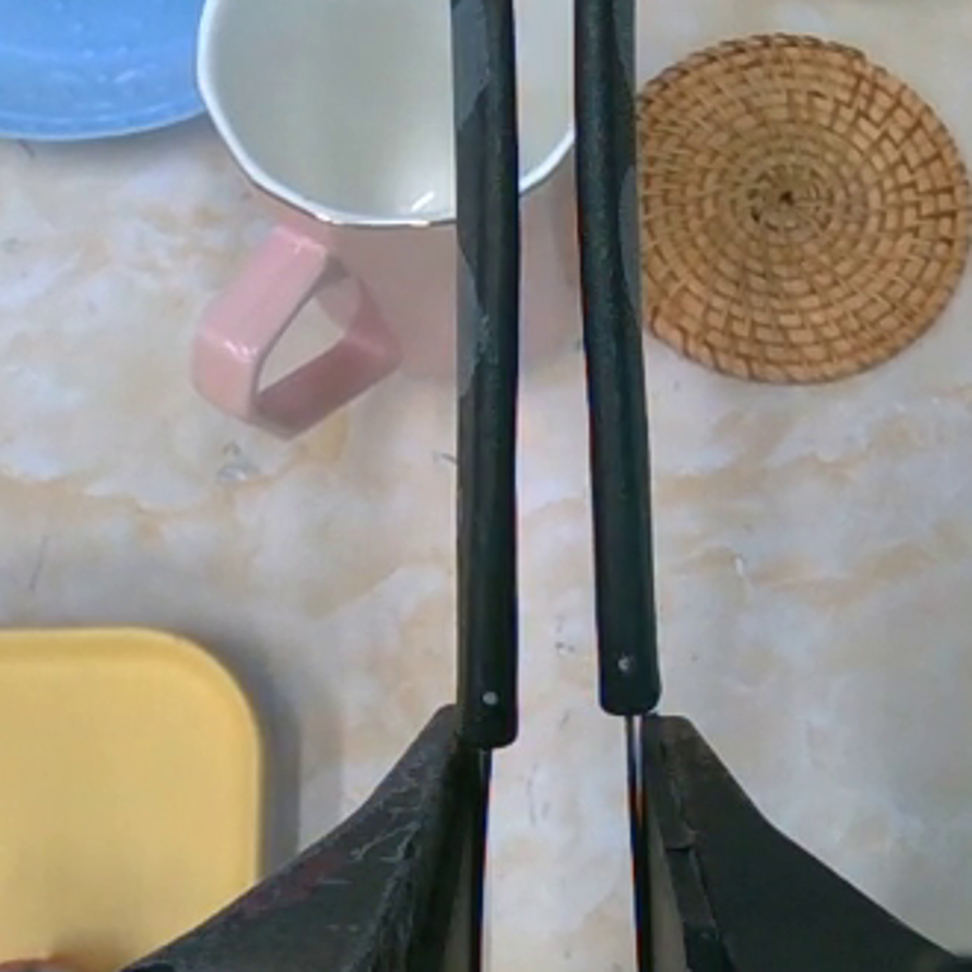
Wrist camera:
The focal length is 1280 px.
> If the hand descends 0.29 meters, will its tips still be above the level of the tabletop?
Nope.
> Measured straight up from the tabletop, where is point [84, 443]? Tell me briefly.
Its height is 0.000 meters.
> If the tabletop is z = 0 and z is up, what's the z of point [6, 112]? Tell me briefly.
It's 0.016 meters up.
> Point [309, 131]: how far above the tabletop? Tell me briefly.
It's 0.084 meters up.
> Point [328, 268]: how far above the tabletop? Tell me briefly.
It's 0.096 meters up.
